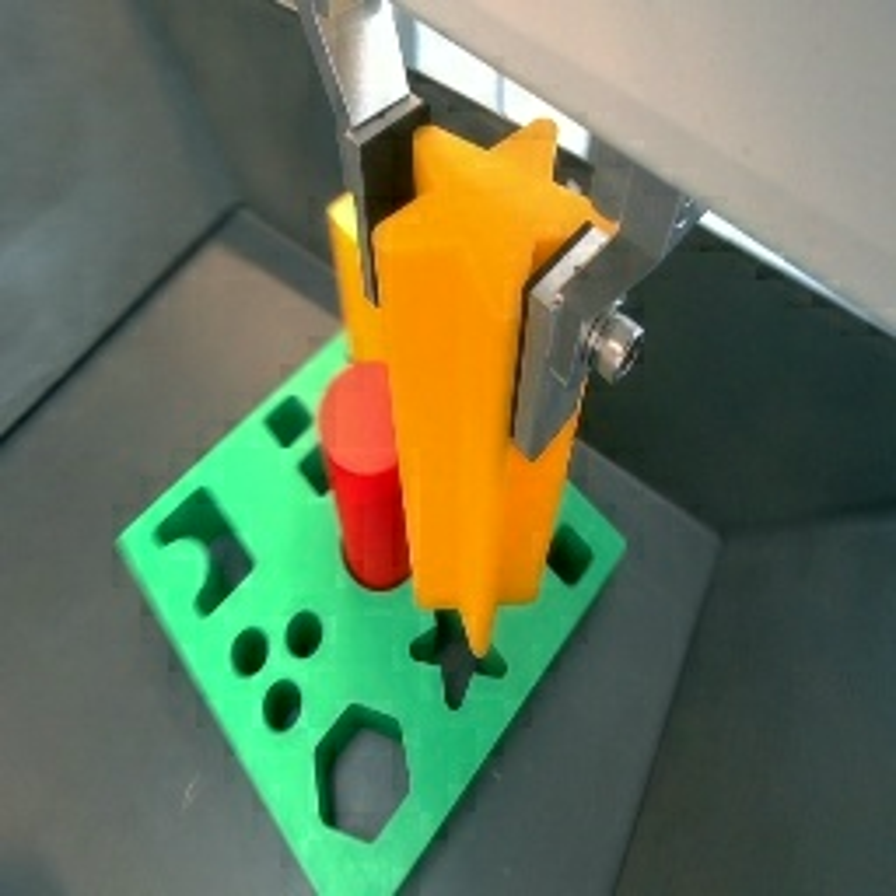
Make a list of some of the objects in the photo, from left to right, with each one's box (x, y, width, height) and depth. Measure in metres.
1. green shape sorting board: [119, 340, 504, 556]; 0.383 m
2. red cylinder: [318, 364, 92, 228]; 0.259 m
3. yellow block: [329, 192, 56, 168]; 0.357 m
4. yellow block: [374, 122, 238, 532]; 0.125 m

